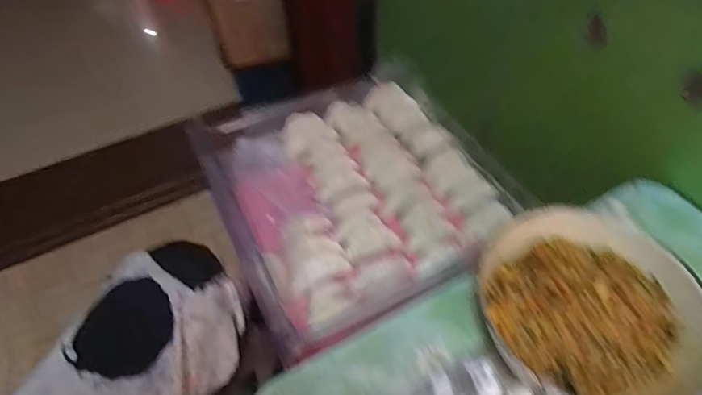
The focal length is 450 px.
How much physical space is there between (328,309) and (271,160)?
10.57 inches

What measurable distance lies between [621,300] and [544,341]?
0.310ft

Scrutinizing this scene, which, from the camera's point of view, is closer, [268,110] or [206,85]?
[268,110]

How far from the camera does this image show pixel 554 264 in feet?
1.48

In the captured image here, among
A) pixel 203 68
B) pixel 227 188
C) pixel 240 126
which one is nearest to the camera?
pixel 227 188

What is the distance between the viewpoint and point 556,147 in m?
0.76

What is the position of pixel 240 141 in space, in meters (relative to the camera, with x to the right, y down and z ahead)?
(-0.170, -0.086, 0.683)

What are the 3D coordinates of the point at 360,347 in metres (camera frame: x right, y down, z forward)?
(0.010, 0.159, 0.472)

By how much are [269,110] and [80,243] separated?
0.82 meters

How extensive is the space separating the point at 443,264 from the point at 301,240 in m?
0.18

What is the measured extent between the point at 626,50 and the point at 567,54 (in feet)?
0.26

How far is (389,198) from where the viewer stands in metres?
0.65

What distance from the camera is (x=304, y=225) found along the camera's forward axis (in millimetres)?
591

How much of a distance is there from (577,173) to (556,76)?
0.18 m

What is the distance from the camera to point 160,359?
378 millimetres

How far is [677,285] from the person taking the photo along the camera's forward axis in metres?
0.43

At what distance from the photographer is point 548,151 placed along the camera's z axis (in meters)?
0.76

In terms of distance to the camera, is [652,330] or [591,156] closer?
[652,330]

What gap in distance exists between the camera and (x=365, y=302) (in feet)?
1.66

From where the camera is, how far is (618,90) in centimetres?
69.0

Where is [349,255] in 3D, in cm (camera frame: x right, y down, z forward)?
(-0.2, 7.6, 58.1)

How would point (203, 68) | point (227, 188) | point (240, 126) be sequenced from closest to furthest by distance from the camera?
point (227, 188) → point (240, 126) → point (203, 68)

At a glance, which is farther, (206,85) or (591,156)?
(206,85)
